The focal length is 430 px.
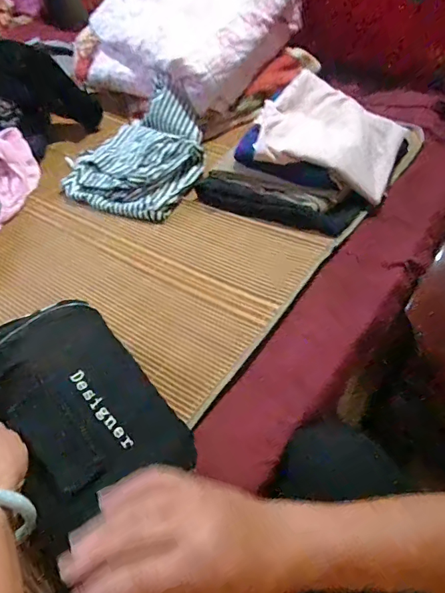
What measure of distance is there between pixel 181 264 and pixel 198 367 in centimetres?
20.7

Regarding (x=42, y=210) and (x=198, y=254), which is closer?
(x=198, y=254)

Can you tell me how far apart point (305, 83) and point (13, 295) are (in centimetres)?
61.8

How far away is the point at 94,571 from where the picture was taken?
269 millimetres

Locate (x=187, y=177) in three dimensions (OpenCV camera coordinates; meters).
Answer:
(-0.066, -0.223, 0.814)

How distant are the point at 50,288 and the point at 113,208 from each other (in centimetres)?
20.0

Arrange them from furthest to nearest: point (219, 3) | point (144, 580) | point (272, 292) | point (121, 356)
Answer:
point (219, 3) → point (272, 292) → point (121, 356) → point (144, 580)

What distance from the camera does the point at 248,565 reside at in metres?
0.292

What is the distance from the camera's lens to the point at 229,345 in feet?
1.865

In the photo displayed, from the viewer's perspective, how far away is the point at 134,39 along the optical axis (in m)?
0.950

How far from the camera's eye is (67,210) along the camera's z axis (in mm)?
821

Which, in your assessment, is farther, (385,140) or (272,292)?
(385,140)

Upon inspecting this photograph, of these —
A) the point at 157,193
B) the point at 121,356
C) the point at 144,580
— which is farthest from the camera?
the point at 157,193

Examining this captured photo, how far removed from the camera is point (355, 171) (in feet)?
2.299

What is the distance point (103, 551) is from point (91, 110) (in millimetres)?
946

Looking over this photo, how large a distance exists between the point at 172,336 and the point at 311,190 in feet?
1.093

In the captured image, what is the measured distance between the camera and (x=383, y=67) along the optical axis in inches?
38.46

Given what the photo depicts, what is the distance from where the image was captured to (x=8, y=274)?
0.715 m

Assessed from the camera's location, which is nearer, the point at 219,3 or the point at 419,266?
the point at 419,266

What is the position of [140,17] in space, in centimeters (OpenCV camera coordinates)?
(-18.4, -62.7, 97.4)

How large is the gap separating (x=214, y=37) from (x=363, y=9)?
339mm

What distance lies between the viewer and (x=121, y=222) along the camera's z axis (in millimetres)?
772

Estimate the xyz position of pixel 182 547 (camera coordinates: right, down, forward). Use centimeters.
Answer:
(-2.5, 15.7, 27.0)
